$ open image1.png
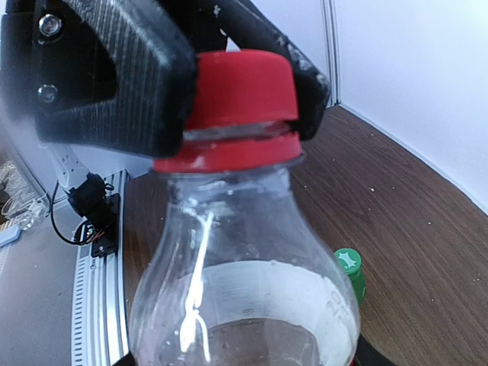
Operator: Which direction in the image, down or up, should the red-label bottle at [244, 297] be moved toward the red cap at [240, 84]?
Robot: up
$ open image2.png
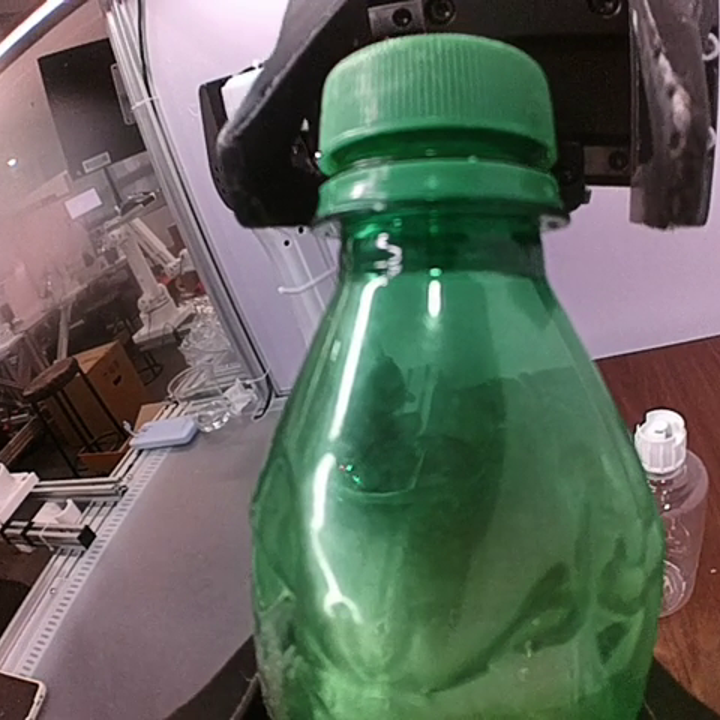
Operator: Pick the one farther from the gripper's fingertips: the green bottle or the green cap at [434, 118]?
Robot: the green cap
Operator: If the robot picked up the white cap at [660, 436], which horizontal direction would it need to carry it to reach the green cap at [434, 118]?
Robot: left
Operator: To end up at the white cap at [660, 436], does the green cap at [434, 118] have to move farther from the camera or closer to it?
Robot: farther
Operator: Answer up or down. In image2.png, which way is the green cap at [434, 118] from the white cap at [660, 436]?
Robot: up
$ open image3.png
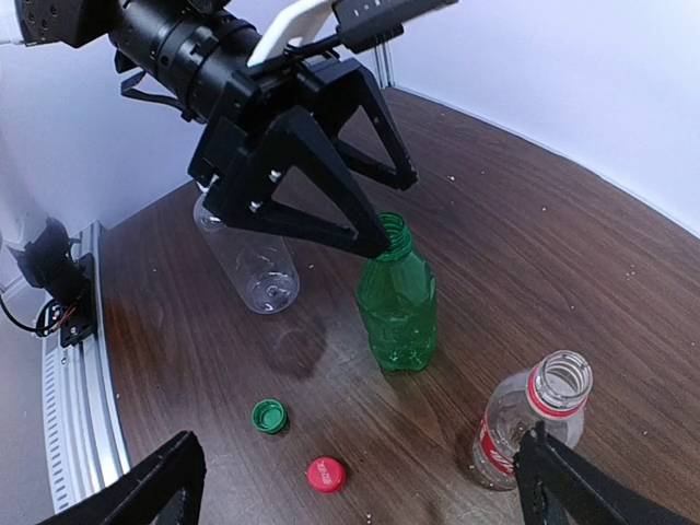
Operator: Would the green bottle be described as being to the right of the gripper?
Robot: yes
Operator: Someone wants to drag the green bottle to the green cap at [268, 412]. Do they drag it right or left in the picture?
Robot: left
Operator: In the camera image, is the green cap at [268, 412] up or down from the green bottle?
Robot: down
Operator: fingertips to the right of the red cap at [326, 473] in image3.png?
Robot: yes
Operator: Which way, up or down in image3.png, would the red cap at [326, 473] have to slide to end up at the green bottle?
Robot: up
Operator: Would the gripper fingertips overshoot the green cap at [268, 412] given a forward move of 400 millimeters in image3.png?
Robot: yes
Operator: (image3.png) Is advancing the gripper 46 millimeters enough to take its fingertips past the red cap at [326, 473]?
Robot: no
